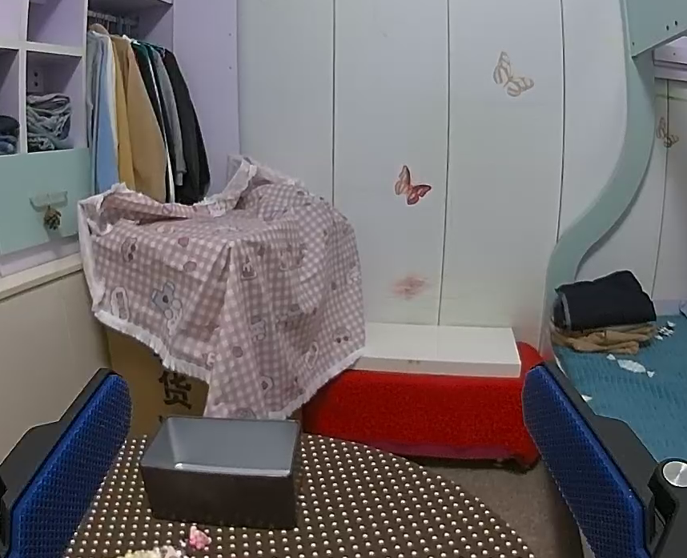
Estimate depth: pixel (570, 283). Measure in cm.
155.1 cm
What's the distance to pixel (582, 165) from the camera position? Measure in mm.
1524 mm
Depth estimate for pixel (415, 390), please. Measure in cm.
148.1 cm
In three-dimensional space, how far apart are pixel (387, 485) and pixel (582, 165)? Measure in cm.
141.9 cm
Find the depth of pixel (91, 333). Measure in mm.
1205 mm
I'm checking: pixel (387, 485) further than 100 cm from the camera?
no
